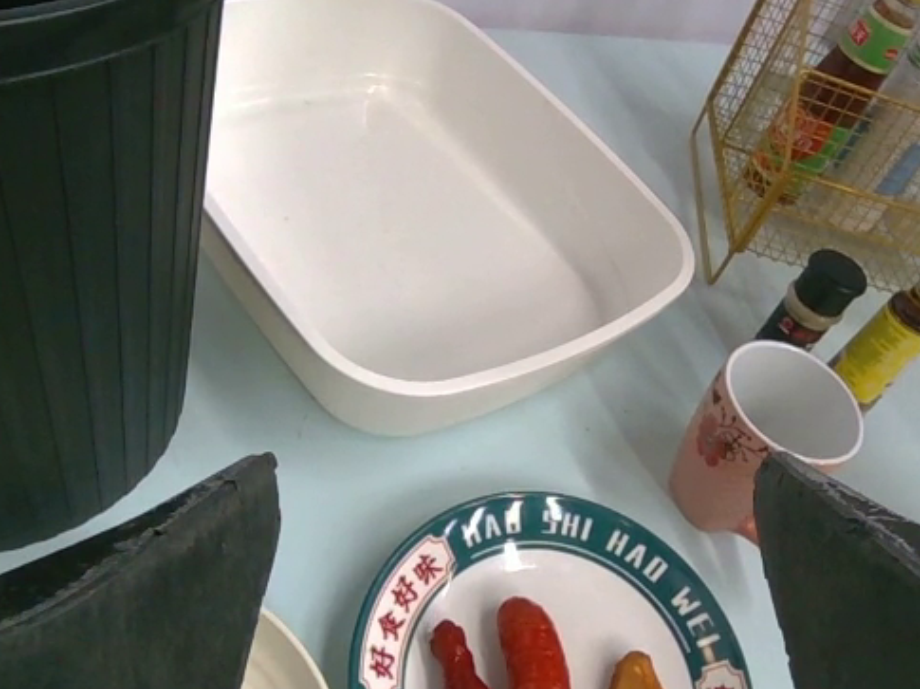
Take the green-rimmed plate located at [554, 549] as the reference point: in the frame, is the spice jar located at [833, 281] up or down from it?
Up.
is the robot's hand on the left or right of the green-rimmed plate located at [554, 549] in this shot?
Left.
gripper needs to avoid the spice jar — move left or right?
Left.
